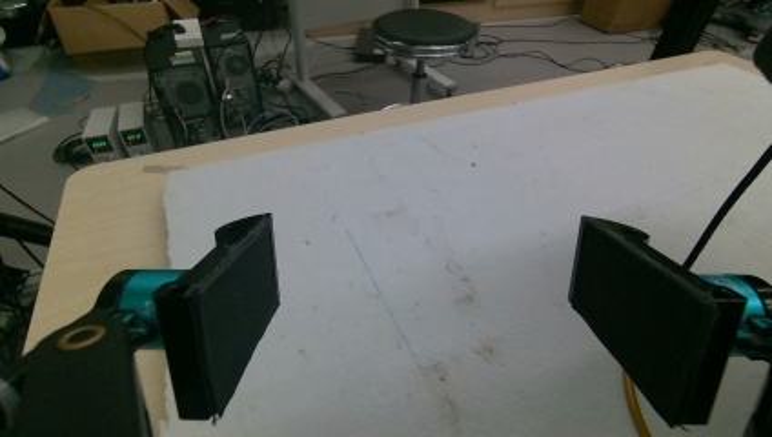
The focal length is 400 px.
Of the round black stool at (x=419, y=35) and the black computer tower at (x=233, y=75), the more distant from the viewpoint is the black computer tower.
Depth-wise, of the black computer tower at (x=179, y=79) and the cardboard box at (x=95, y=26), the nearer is the black computer tower.
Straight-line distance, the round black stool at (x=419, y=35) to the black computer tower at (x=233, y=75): 80.2 cm.
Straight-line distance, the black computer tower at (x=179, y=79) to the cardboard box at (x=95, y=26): 114.8 cm.
